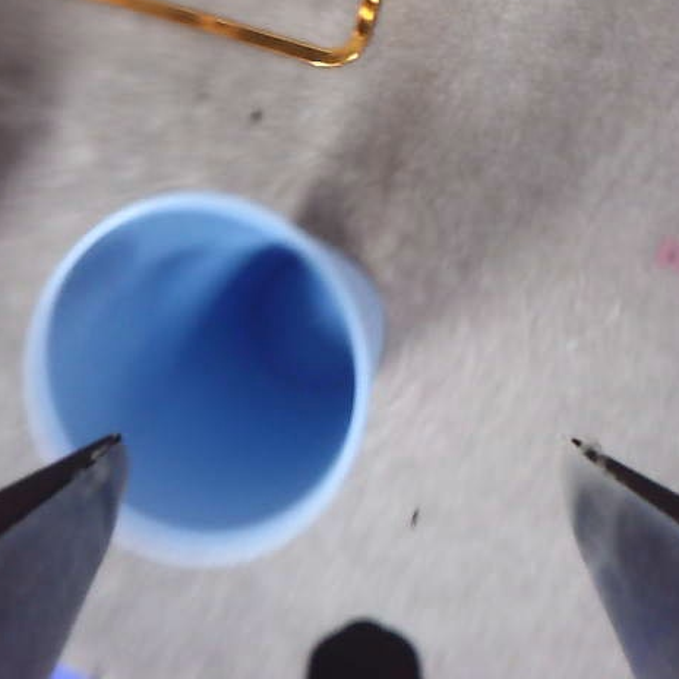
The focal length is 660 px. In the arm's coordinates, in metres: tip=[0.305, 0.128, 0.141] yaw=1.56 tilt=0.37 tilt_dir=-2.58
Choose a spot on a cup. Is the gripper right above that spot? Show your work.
Cup: at (202, 331)
Spot straight below the gripper: (425, 383)
Offset right in the picture: about -0.073 m
Offset up in the picture: about 0.020 m
Picture right, in the arm's axes = (cos(yaw), sin(yaw)) = (cos(1.56), sin(1.56)) = (0.011, 1.000)
Picture up, in the arm's axes = (-sin(yaw), cos(yaw)) = (-1.000, 0.011)
Move = offset right * picture right + offset up * picture up = -0.073 * (0.011, 1.000) + 0.020 * (-1.000, 0.011) = (-0.021, -0.073) m
Goal = tip + move = (0.305, 0.128) + (-0.021, -0.073) = (0.284, 0.055) m
Length of the move = sqrt((-0.021)^2 + (-0.073)^2) = 0.076 m
Lined up (within 0.02 m)? 0.076 >= 0.02, so no
